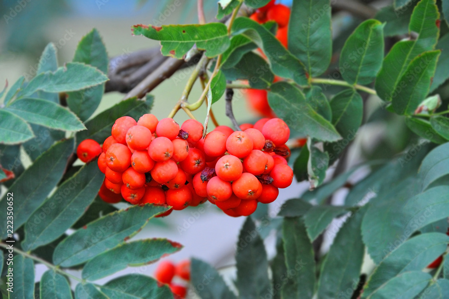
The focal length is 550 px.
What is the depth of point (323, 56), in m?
0.23
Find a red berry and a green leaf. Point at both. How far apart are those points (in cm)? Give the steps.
Red berry: at (247, 186), depth ≈ 18.5 cm
Green leaf: at (103, 235), depth ≈ 21.7 cm
Gap across the image ≈ 6.0 cm
Depth gap = 21.7 − 18.5 = 3.2 cm
Distance = √(gap across the image² + depth gap²) = √(6.0² + 3.2²) = 6.8 cm
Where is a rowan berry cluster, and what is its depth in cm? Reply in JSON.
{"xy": [194, 164], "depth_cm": 19.0}
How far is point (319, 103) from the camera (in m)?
0.23
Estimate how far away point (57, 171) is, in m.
0.23
